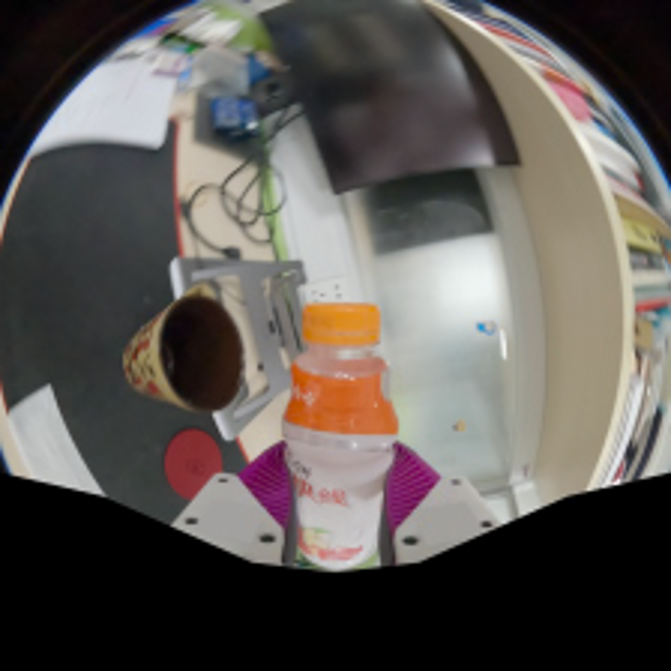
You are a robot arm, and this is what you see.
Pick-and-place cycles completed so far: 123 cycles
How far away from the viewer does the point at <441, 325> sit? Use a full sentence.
The point at <441, 325> appears at a camera distance of 435 millimetres.
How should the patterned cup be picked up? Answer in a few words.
Gently by its sides, kept upright.
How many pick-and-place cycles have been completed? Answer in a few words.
123 cycles
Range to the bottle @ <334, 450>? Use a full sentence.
Measured from the camera, the bottle @ <334, 450> is 93 millimetres away.
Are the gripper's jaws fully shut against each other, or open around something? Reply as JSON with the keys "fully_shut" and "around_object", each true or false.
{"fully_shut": false, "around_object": true}
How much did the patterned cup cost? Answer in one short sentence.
I can't tell the cup's price from the photo.
